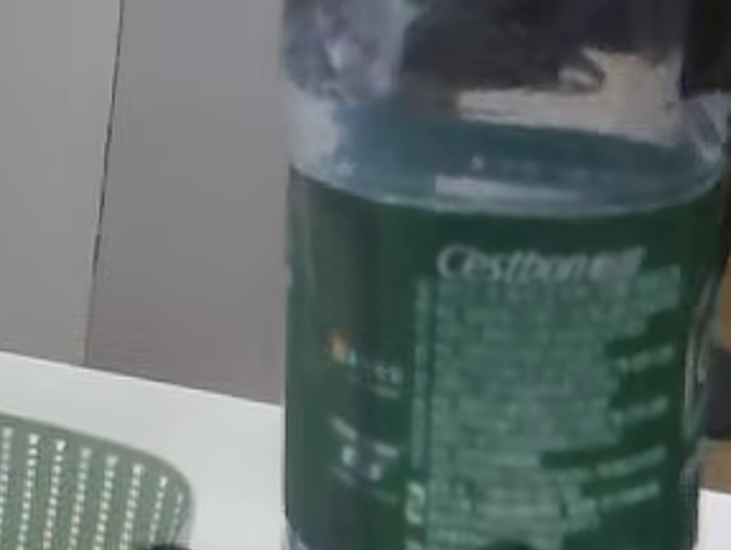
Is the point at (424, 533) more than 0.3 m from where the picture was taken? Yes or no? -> no
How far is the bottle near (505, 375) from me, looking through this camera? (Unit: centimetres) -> That's 16.9 cm.
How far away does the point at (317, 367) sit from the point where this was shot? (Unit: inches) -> Somewhere near 7.1 in.
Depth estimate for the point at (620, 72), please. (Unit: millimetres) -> Maybe 170 mm.
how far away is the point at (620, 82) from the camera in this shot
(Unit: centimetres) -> I'd say 17.0 cm.
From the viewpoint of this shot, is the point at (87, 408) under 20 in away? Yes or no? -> no
